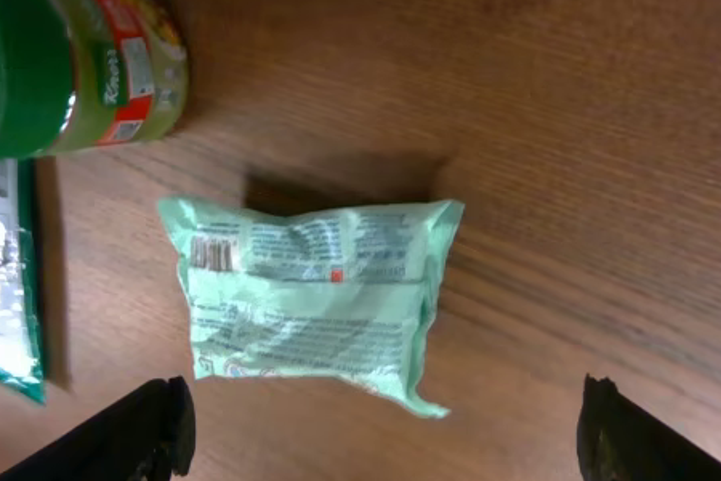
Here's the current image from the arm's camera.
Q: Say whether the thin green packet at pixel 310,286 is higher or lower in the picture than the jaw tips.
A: The thin green packet at pixel 310,286 is higher in the picture.
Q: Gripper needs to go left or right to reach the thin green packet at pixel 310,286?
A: left
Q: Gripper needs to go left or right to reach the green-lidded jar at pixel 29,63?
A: left
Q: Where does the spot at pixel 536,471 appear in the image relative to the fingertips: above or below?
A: In the image, the spot at pixel 536,471 is below the fingertips.
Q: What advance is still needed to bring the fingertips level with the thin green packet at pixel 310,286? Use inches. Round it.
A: Something like 4 in.
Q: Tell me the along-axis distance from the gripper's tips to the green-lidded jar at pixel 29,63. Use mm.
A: It's 93 mm.
